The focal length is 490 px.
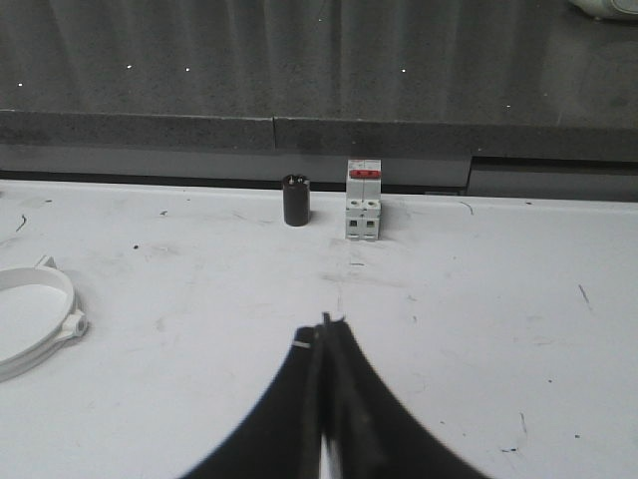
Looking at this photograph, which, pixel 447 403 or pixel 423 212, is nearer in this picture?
pixel 447 403

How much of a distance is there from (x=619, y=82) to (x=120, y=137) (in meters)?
0.607

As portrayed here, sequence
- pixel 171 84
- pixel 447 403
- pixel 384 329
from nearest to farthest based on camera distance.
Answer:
1. pixel 447 403
2. pixel 384 329
3. pixel 171 84

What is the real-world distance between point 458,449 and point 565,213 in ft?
1.089

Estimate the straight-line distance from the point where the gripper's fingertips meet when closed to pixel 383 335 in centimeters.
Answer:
31.1

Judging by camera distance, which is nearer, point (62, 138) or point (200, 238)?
point (200, 238)

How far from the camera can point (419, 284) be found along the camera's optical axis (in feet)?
1.530

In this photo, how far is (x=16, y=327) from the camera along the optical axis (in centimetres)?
43.3

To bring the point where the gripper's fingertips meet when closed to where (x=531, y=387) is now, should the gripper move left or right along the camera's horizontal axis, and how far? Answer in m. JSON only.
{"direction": "right", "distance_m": 0.160}

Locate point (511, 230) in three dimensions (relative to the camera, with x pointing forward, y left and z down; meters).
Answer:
(0.532, -0.211, 0.002)

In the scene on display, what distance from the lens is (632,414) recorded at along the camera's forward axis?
35.4 cm

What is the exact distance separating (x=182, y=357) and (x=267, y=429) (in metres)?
0.352

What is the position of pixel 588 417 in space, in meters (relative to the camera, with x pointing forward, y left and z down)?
(0.353, -0.195, 0.135)

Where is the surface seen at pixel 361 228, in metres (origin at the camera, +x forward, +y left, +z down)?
(0.510, -0.048, 0.000)

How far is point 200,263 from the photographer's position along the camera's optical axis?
49.6 centimetres

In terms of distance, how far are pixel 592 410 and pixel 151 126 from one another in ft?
1.657

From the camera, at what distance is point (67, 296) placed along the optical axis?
1.425 ft

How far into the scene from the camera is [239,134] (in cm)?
55.6

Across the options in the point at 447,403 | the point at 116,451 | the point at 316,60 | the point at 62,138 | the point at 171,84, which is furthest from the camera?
the point at 316,60

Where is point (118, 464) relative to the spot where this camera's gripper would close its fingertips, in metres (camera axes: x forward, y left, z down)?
(0.215, 0.135, 0.126)

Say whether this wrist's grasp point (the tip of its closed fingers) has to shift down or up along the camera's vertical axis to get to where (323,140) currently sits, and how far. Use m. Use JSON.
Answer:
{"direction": "up", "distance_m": 0.131}

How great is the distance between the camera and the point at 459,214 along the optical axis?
558 mm

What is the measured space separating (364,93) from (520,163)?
0.199m

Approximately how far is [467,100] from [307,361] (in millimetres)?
541

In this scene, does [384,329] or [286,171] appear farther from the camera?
[286,171]

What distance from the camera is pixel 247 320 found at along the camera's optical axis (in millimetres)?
433

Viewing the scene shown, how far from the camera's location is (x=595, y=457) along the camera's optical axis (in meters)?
0.330
